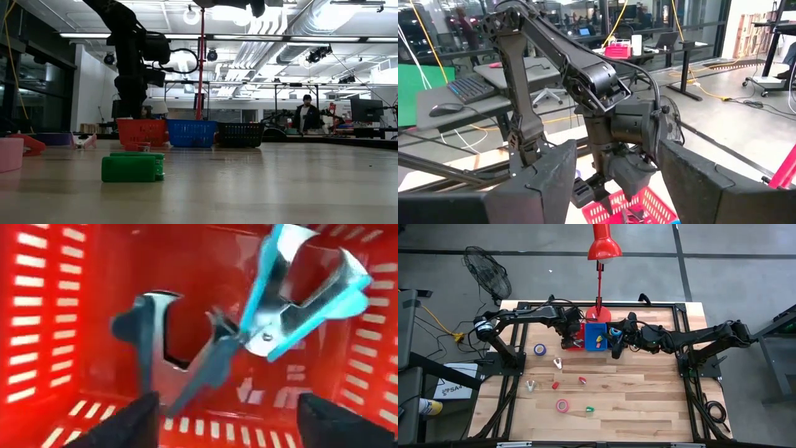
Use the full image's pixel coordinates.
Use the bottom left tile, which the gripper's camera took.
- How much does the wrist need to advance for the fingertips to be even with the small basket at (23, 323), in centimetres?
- approx. 3.1 centimetres
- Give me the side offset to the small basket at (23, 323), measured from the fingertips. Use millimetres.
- left 80 millimetres
